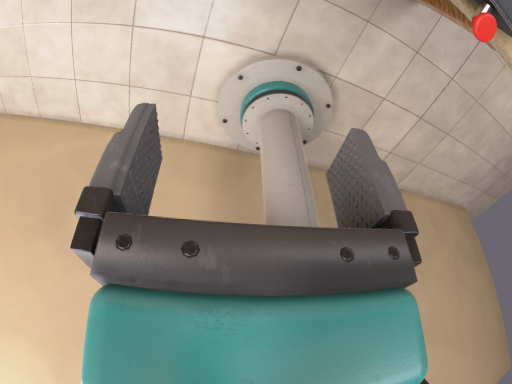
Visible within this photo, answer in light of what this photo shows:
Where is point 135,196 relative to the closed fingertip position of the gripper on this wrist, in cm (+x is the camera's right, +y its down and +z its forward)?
(-4.5, 2.7, -3.6)

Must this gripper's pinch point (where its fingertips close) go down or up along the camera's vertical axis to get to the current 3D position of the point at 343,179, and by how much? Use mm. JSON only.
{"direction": "down", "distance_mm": 19}

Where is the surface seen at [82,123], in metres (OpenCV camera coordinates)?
(-0.952, -0.376, 1.153)

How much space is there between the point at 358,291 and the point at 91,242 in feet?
0.259

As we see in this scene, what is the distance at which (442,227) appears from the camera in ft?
5.493

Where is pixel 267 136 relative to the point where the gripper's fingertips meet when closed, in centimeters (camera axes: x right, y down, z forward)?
(4.5, -18.3, 82.3)

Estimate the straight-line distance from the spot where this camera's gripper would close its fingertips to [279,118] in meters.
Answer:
0.900

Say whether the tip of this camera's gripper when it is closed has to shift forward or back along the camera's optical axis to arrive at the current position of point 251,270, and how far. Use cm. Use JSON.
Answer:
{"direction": "back", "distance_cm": 6.7}

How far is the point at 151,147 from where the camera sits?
0.355ft

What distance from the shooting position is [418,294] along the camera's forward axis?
120.7cm

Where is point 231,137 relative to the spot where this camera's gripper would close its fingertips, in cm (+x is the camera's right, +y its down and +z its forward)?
(-12.1, -24.8, 113.7)

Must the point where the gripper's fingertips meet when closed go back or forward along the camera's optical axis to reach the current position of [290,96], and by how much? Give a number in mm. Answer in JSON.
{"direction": "forward", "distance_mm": 847}

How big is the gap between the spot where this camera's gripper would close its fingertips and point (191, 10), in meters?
0.960

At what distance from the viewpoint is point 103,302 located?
4.9 centimetres

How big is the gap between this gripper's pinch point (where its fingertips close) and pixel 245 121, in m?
0.986

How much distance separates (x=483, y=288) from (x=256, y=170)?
6.957ft

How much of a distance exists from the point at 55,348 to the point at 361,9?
5.513 ft

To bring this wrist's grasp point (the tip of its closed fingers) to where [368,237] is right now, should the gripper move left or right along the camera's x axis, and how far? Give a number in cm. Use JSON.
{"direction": "right", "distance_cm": 3.7}

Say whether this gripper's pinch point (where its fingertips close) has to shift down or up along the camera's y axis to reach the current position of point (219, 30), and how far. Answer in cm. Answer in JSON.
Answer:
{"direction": "up", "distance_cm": 60.5}

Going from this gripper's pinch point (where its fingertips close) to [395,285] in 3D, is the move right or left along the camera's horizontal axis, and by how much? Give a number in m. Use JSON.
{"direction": "right", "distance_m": 0.044}
